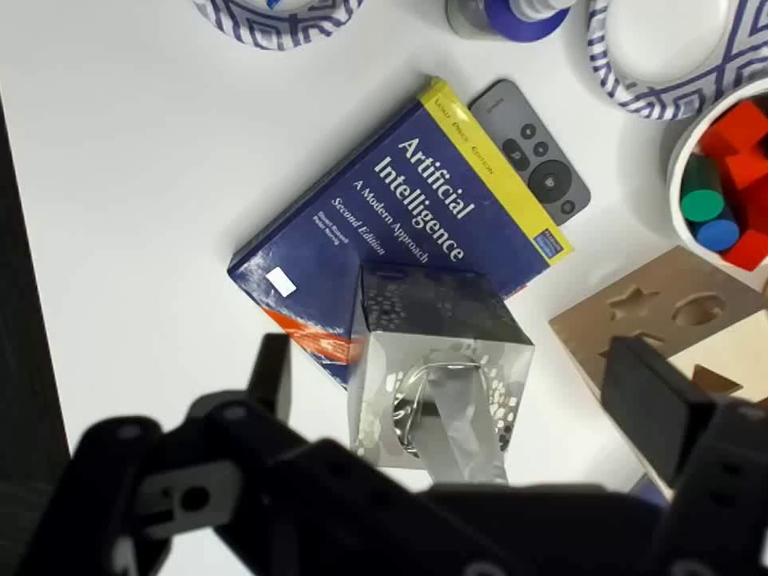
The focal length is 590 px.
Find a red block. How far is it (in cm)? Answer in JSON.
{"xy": [742, 126], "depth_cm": 43.9}
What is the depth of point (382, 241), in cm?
49.8
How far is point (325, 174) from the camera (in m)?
0.51
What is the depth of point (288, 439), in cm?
10.6
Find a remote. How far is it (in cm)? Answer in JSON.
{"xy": [508, 118], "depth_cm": 49.4}
